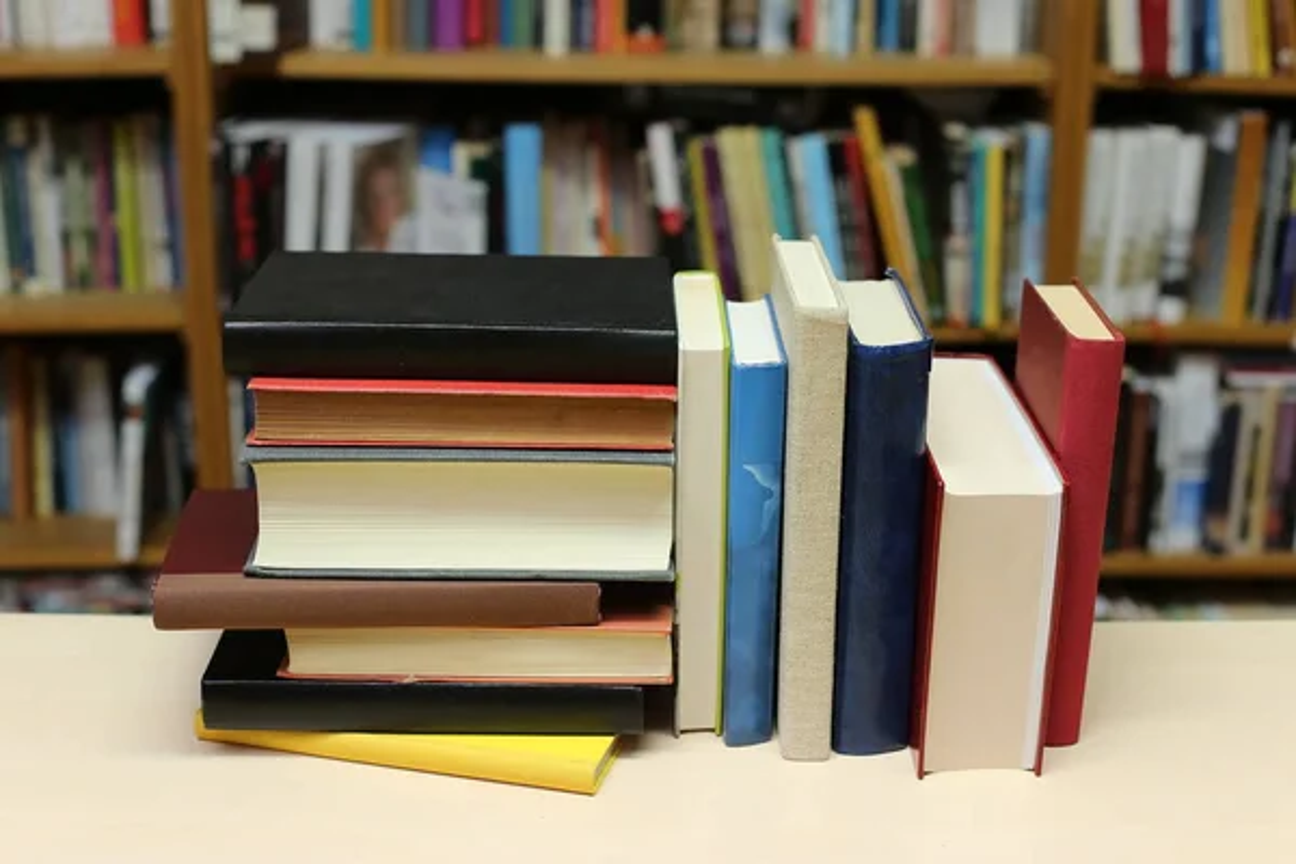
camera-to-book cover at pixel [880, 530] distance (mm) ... 1189
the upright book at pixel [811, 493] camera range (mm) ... 1184
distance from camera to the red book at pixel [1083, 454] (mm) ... 1198
